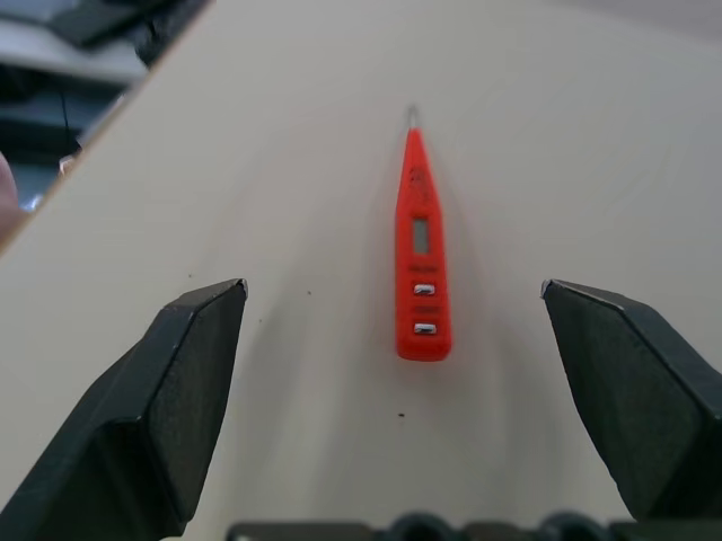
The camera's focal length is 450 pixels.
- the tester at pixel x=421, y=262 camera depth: 14.7 centimetres
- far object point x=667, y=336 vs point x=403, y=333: Point x=403, y=333
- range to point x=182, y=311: 7.5 centimetres
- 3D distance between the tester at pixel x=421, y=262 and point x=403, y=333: 2.6 centimetres
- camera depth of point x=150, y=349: 6.6 centimetres
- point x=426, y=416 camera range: 13.0 centimetres
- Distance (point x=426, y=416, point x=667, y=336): 7.4 centimetres
